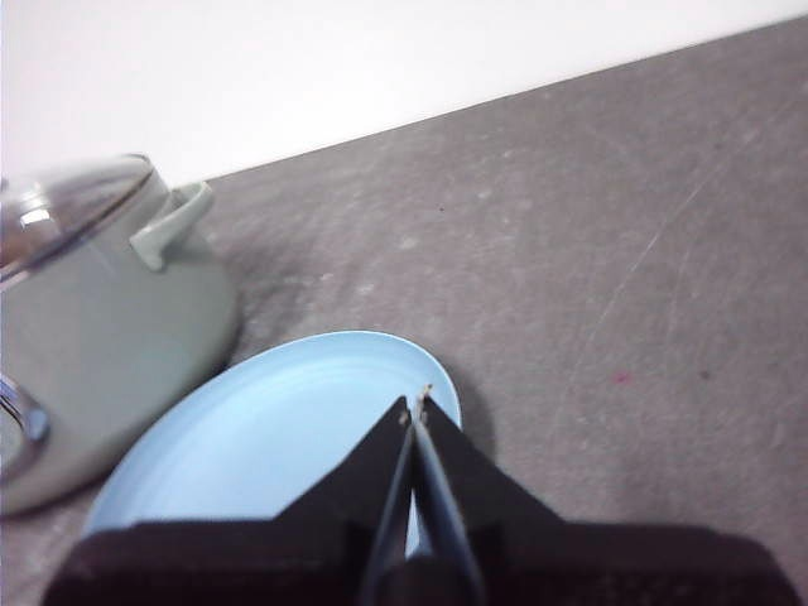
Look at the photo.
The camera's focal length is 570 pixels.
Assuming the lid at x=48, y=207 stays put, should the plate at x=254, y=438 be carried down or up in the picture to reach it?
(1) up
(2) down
1

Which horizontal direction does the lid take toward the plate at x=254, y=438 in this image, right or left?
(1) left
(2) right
2

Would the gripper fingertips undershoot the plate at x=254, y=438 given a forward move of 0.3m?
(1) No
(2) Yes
1

